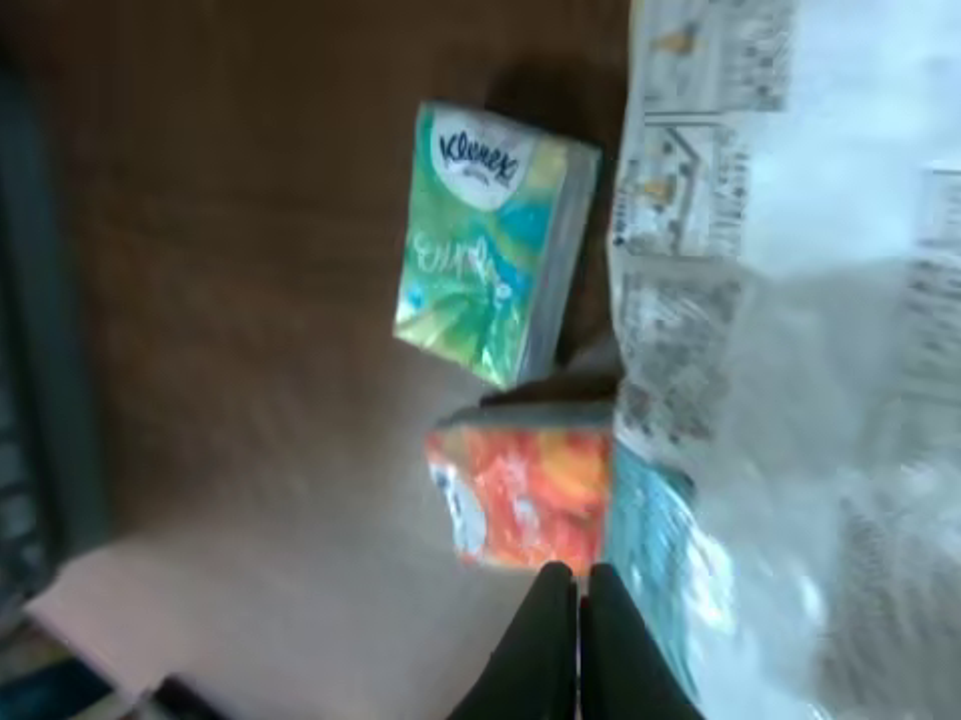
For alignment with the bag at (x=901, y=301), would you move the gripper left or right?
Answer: right
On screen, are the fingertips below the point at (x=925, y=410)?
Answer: yes
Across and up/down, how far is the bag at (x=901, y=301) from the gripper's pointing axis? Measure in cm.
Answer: 6.5 right, 2.8 up
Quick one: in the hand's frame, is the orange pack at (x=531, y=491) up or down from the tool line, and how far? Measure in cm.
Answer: 4.9 down
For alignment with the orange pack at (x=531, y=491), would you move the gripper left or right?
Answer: left
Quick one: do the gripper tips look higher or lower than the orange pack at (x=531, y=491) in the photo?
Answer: lower
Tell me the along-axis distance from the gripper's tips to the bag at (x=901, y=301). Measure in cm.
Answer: 5.1
